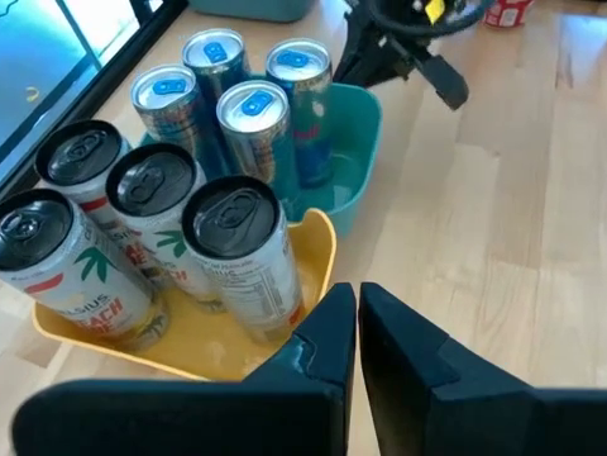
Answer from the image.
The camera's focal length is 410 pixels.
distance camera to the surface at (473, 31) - 536 mm
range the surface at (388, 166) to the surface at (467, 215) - 94 mm
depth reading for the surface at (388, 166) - 428 mm
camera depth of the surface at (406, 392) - 64 mm
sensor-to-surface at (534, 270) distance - 355 mm
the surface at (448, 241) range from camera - 376 mm
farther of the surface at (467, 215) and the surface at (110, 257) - the surface at (467, 215)
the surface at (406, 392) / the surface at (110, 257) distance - 250 mm
